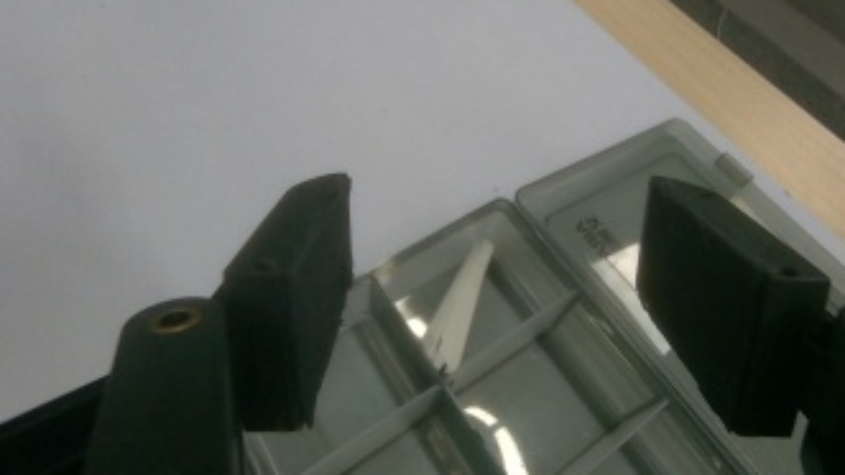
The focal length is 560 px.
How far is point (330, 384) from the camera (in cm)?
22.0
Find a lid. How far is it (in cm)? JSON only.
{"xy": [619, 220], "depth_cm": 26.3}
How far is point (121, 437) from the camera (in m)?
0.049
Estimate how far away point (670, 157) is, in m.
0.293
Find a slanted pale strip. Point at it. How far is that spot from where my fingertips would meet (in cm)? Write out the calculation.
Where the fingertips would meet: at (489, 208), depth ≈ 11.2 cm
Slanted pale strip: at (460, 300), depth ≈ 22.5 cm
Ahead = object depth - fingertip depth = 22.5 - 11.2 = 11.3 cm
Right of the fingertips ≈ -0.3 cm
Down from the fingertips ≈ 4.4 cm
Distance = √(ahead² + right² + down²) = √(11.3² + (-0.3)² + 4.4²) = 12.1 cm
